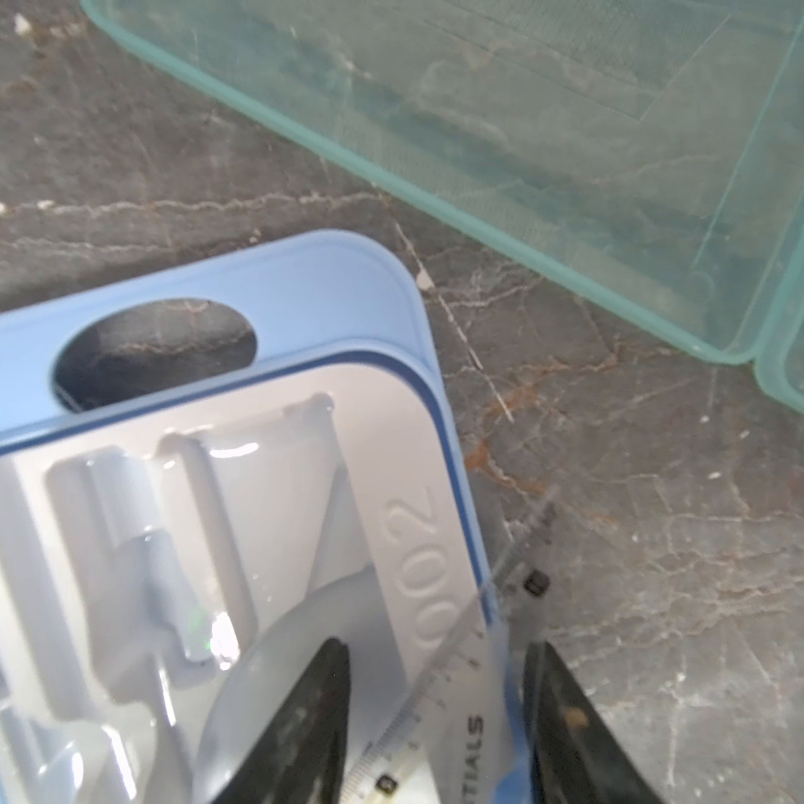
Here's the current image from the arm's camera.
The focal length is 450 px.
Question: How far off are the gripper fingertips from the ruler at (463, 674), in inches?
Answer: 0.5 in

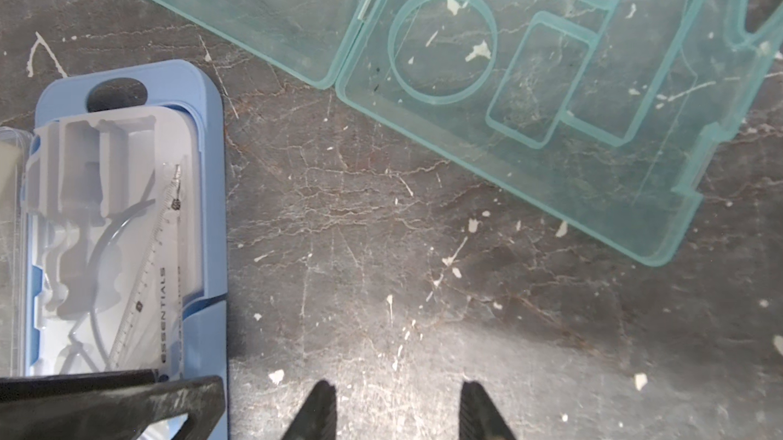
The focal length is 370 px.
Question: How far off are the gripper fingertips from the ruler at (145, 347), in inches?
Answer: 5.5 in

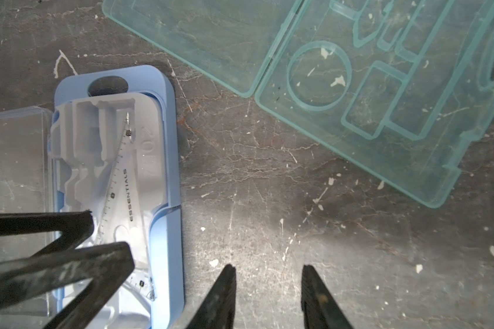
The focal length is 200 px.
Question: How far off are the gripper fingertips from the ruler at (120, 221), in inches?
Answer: 5.2 in

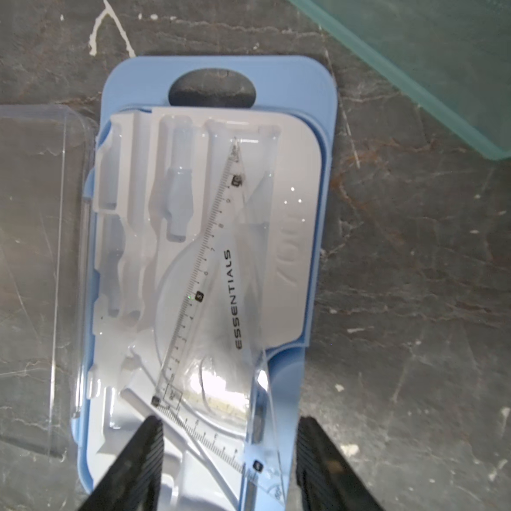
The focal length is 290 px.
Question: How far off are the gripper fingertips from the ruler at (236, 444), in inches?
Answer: 1.6 in

